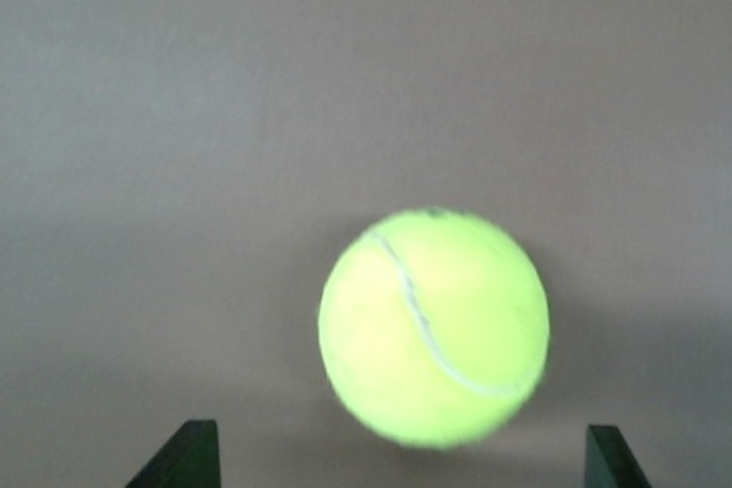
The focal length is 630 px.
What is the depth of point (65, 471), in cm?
21.4
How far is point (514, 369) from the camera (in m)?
0.18
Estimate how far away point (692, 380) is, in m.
0.21
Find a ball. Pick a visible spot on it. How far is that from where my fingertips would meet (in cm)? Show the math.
Where the fingertips would meet: at (407, 440), depth ≈ 16.4 cm
Ball: at (433, 328), depth ≈ 17.1 cm
Ahead = object depth − fingertip depth = 17.1 − 16.4 = 0.7 cm
Right of the fingertips ≈ 0.7 cm
Down from the fingertips ≈ -2.8 cm
Distance = √(ahead² + right² + down²) = √(0.7² + 0.7² + (-2.8)²) = 3.0 cm
